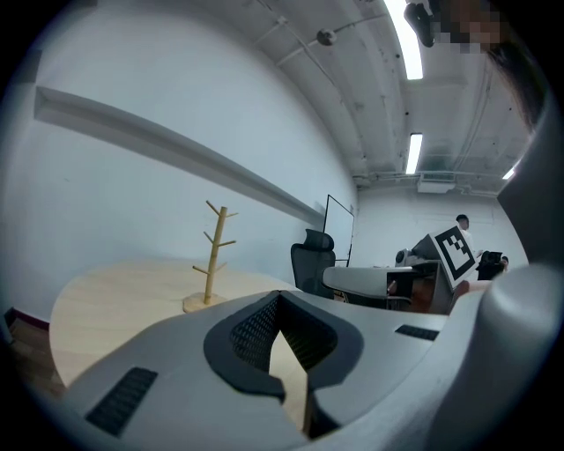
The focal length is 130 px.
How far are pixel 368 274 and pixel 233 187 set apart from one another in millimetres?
1097

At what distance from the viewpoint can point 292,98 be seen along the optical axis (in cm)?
132.7

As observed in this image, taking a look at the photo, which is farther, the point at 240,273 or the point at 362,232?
the point at 362,232

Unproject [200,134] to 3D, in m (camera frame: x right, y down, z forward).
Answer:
(-0.493, -0.551, 0.678)

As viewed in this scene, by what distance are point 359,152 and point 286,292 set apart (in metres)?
3.290

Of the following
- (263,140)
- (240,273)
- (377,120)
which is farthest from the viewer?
(377,120)

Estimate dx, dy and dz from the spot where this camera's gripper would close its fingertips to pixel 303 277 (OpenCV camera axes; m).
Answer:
(0.181, 0.371, 0.856)

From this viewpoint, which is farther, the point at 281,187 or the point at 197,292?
the point at 281,187

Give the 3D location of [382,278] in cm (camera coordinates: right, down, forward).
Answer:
(9.7, 5.4, 10.2)

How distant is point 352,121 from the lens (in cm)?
172.2

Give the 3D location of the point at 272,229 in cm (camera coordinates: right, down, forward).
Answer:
(-6.6, 8.2, 140.5)

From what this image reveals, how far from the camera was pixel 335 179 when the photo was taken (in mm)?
2319

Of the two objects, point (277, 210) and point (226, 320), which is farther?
point (277, 210)

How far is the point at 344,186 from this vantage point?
274.3 cm

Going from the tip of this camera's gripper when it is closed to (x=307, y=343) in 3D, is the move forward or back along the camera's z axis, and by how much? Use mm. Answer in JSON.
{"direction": "back", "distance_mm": 43}

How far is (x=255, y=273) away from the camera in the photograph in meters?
0.870

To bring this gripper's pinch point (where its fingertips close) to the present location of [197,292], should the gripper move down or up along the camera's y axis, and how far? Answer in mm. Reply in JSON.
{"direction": "down", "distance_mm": 222}

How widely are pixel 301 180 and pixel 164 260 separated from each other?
1.470 meters

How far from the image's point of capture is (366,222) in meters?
3.573

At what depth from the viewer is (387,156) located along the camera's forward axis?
7.933ft

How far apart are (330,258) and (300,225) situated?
706 mm

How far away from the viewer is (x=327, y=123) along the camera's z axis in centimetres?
199.5

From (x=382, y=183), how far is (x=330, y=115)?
9.182ft

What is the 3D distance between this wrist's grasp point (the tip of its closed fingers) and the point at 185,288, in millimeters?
537

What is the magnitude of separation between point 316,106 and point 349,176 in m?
1.987

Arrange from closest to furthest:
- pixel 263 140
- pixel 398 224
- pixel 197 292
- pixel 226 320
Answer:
pixel 226 320 < pixel 197 292 < pixel 263 140 < pixel 398 224

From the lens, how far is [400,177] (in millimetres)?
2740
